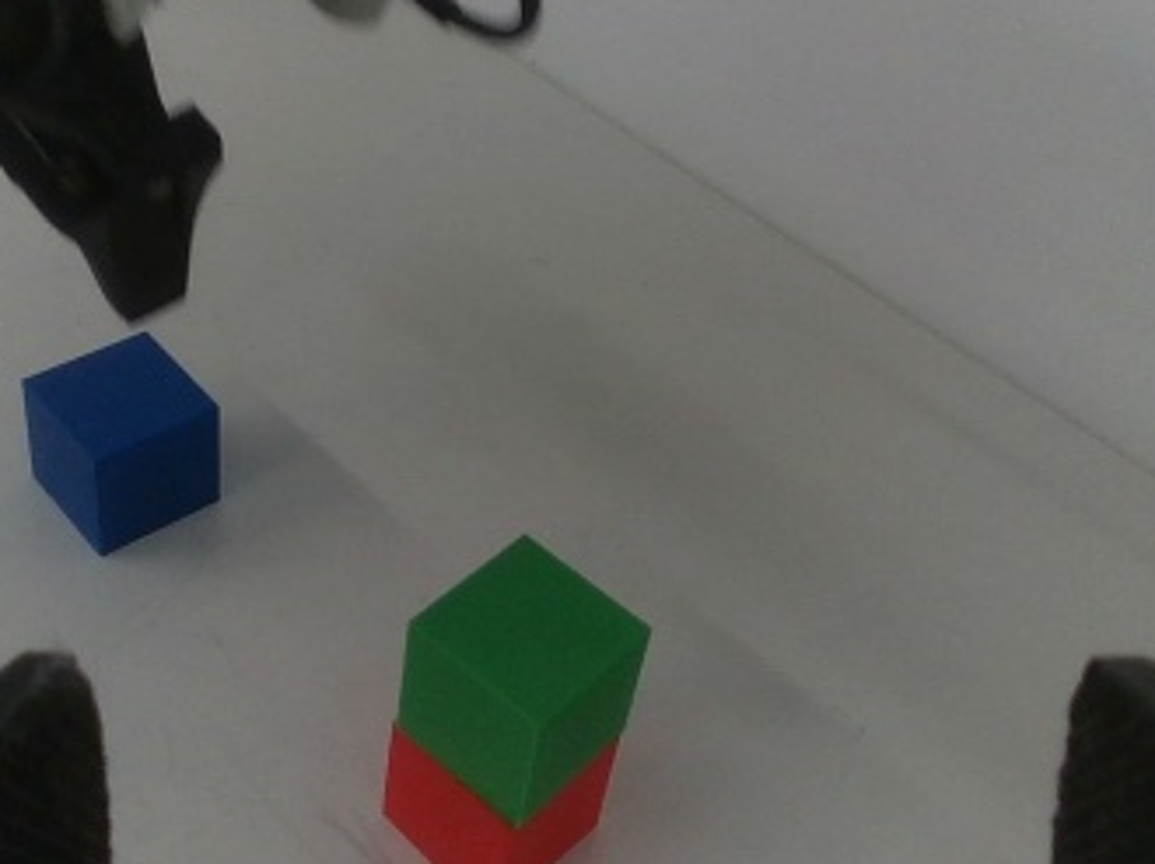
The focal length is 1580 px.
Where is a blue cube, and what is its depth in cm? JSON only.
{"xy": [124, 421], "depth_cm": 56.2}
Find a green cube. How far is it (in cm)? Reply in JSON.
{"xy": [526, 648], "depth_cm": 44.4}
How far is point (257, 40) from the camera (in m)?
0.849
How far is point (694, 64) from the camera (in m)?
0.777
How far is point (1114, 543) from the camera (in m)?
0.651
